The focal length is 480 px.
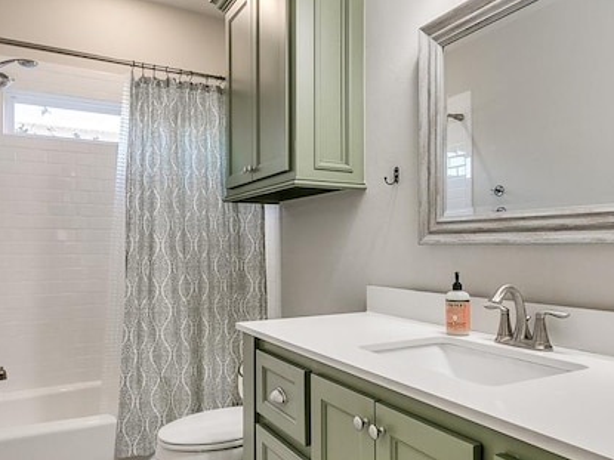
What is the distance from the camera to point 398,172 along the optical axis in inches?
71.2

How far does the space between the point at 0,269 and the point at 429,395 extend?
2811 millimetres

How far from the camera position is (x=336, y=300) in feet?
7.17

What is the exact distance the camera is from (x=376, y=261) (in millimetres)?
1926

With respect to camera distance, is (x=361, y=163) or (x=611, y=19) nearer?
(x=611, y=19)

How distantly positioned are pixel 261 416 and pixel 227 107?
1.55 meters

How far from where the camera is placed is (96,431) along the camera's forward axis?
2.33 m

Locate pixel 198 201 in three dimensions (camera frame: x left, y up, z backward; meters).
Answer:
(0.57, 0.15, -2.55)

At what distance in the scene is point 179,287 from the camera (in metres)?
2.48

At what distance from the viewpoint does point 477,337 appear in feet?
4.40

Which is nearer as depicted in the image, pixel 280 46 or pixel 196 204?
pixel 280 46

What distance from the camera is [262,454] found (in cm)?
147

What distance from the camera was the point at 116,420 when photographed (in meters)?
2.38

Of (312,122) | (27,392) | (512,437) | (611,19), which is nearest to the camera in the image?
(512,437)

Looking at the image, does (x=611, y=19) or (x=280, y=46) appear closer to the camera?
(x=611, y=19)

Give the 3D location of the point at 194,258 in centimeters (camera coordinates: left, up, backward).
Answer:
(59, -15, -253)

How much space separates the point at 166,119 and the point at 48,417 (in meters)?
1.90

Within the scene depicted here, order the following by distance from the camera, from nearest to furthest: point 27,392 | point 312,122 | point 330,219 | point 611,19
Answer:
point 611,19, point 312,122, point 330,219, point 27,392

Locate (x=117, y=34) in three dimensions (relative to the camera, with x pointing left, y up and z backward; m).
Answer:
(1.15, 1.19, -3.00)

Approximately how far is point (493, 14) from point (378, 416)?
1180mm

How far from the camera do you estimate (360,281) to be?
2022 mm

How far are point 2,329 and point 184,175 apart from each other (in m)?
1.44

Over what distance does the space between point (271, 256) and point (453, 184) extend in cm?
136
